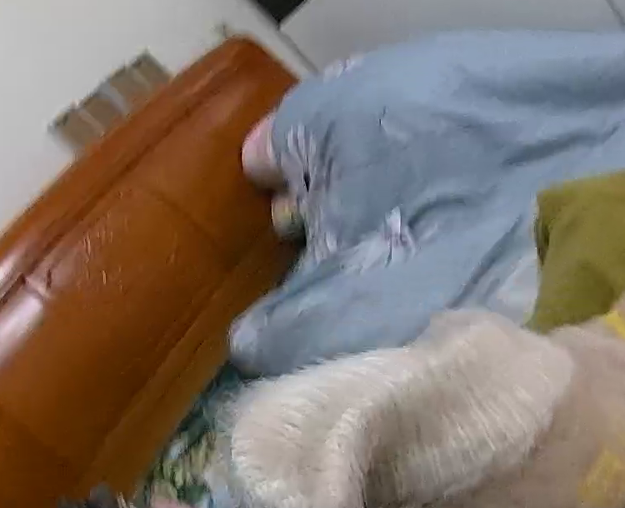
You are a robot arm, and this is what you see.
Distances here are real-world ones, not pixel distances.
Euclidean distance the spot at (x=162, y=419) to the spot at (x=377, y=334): 0.717 m
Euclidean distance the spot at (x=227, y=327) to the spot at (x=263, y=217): 0.333 m
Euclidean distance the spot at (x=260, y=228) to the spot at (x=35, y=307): 0.641 m
